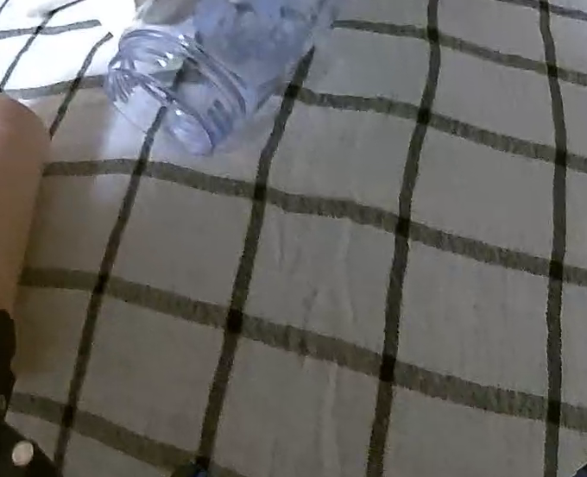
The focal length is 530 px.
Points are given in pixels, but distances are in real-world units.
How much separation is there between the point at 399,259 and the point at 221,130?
82 mm

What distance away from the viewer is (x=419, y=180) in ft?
0.654

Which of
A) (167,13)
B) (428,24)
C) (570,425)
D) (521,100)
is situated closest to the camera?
(570,425)

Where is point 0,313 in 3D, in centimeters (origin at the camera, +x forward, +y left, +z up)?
(17.2, 10.8, -2.2)

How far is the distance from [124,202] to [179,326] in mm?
63

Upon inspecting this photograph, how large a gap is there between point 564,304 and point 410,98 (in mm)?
107

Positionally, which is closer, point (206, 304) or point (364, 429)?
point (364, 429)

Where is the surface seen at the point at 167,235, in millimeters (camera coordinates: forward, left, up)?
(207, 50, 2)

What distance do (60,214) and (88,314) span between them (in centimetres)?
5.3

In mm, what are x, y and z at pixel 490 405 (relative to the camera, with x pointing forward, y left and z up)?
(158, -64, -54)

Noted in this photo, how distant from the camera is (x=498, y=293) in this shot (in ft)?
0.573

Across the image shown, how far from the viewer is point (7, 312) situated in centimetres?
17.5

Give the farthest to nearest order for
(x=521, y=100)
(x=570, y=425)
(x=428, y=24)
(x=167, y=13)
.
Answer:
(x=428, y=24), (x=521, y=100), (x=167, y=13), (x=570, y=425)

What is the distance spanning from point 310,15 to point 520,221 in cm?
11.6

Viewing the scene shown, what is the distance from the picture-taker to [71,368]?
18.9 cm

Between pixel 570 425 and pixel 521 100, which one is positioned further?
pixel 521 100

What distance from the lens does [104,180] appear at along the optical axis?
22.6 cm

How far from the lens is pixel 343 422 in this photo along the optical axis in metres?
0.164

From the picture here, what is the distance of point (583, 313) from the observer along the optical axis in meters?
0.166

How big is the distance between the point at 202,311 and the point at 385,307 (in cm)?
6.5

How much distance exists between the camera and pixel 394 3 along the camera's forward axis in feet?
0.818

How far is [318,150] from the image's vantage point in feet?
0.697
